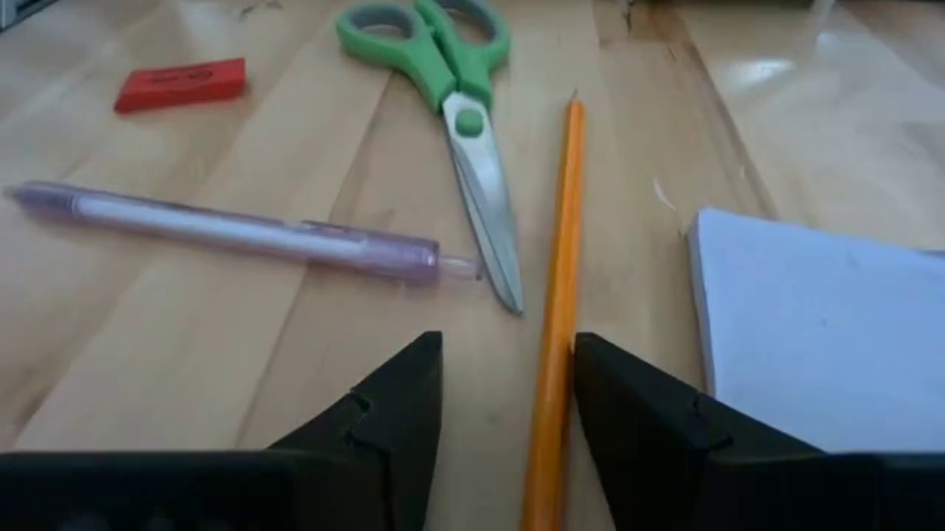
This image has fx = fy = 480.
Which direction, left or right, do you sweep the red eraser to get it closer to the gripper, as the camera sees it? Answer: right
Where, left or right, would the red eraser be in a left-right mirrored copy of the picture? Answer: right
